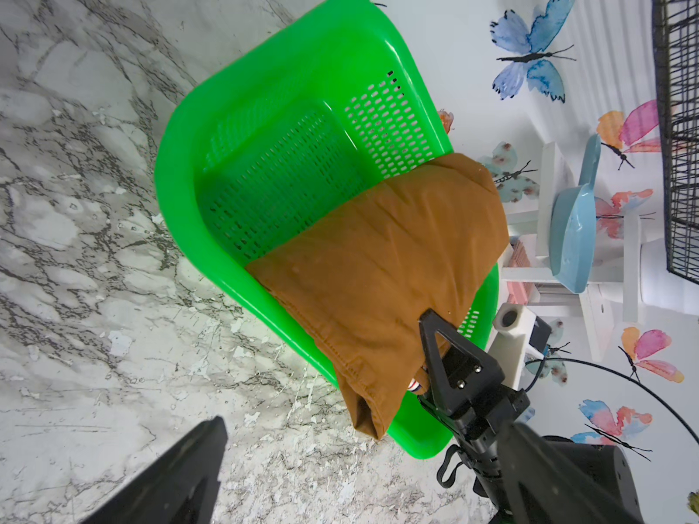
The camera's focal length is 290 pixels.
Compute the depth of the spot at pixel x=102, y=269 in camera coordinates. In centimetres, please. Use a full sentence. The range from the camera to the spot at pixel x=102, y=269 is 21.1 centimetres.
Tell me the distance from the viewpoint to the spot at pixel x=543, y=305. In centimetres, please. Use a full sentence. The spot at pixel x=543, y=305 has a depth from the camera of 68.9 centimetres.
Which is closest to the camera between the spot at pixel x=611, y=177 and the spot at pixel x=560, y=398? Use a full sentence. Weighing the spot at pixel x=611, y=177 against the spot at pixel x=560, y=398 for camera distance, the nearer is the spot at pixel x=611, y=177.
What's the depth to the spot at pixel x=175, y=66, in centimetres? Use a full sentence. The camera depth at the spot at pixel x=175, y=66 is 24.1 centimetres.
quick q: the spot at pixel x=42, y=185 under 30 centimetres from the cam? Yes or no? yes
Is it more than 20 centimetres from the camera to the spot at pixel x=214, y=444? Yes or no? no
